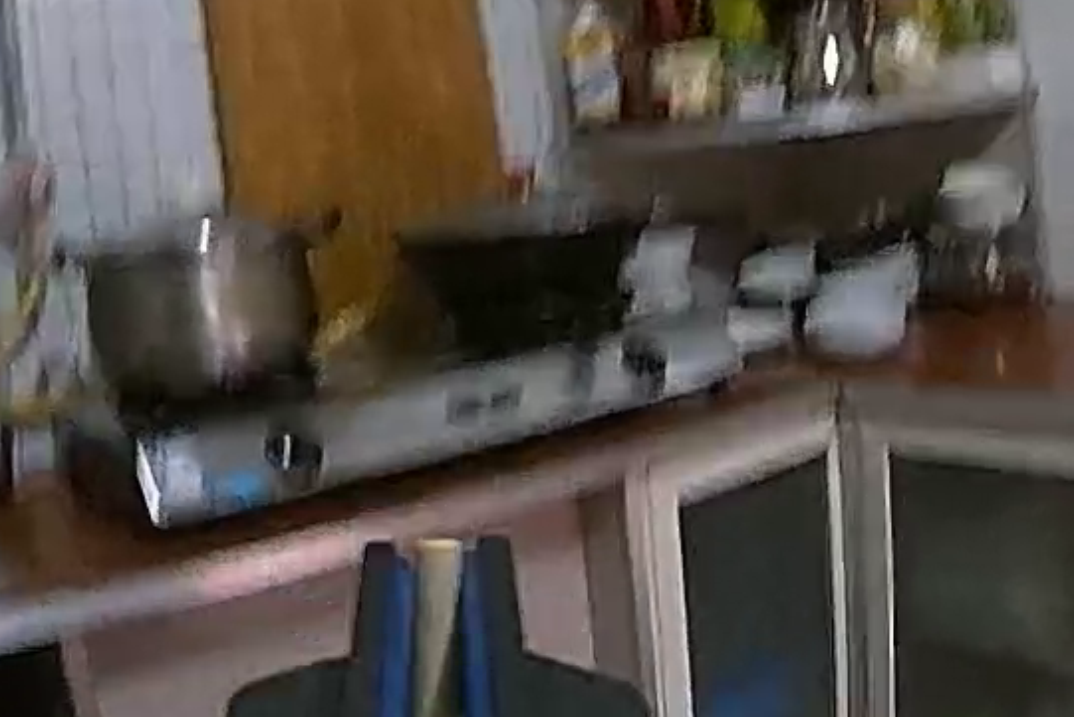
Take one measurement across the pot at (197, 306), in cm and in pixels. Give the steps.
Physical span ~ 23.9 cm
Opposite edges: (88, 319), (315, 296)
Apparent span = sqrt((315 - 88)**2 + (319 - 296)**2) = 228 px
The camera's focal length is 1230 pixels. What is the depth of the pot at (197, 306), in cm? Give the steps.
Distance = focal length * physical span / apparent span = 1230 * 23.9 / 228 = 128.9 cm
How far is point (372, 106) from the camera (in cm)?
171.3
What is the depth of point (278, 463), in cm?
110.2
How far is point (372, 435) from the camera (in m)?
1.156
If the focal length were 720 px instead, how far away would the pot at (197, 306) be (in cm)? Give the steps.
Distance = focal length * physical span / apparent span = 720 * 23.9 / 228 = 75.5 cm
